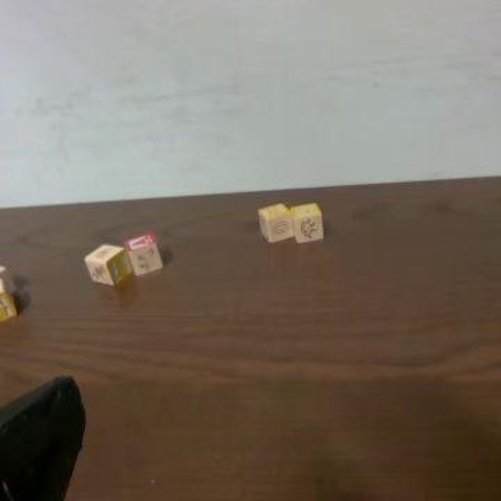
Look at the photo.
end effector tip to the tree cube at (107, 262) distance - 39.3 centimeters
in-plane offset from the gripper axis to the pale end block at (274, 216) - left 2.6 centimeters and down 9.8 centimeters
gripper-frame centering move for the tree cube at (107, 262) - left 18.7 centimeters and down 12.4 centimeters
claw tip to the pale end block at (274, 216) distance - 39.5 centimeters
